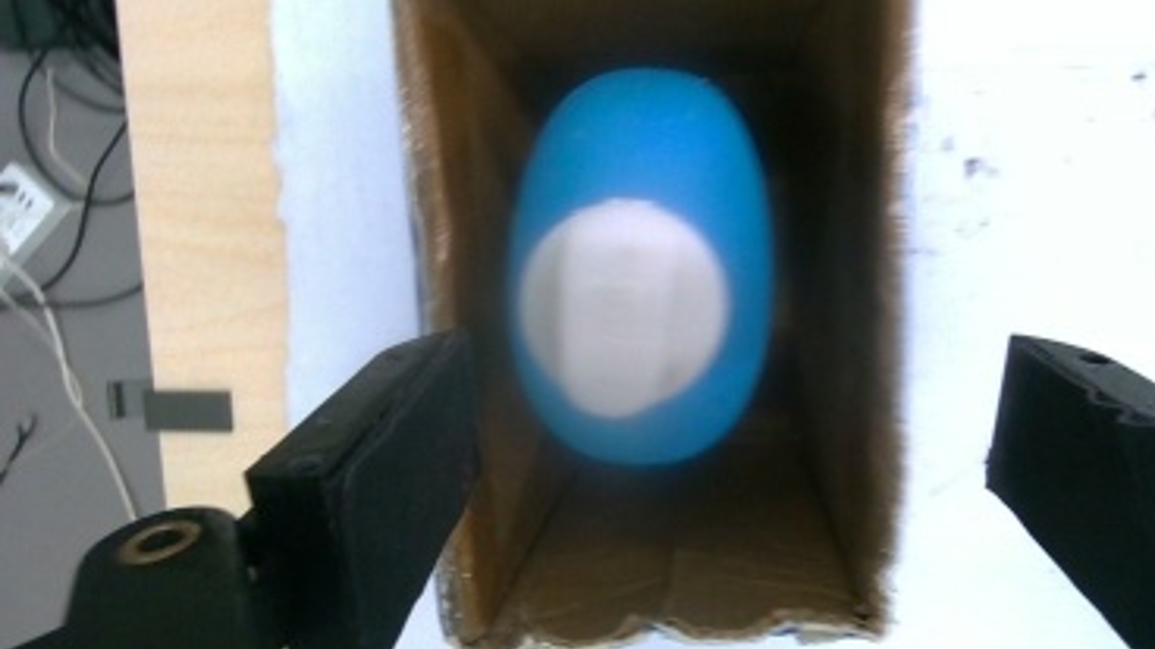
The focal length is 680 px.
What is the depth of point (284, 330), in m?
0.33
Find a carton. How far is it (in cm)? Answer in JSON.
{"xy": [726, 547], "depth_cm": 18.2}
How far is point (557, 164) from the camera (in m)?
0.13
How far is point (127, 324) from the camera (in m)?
1.02
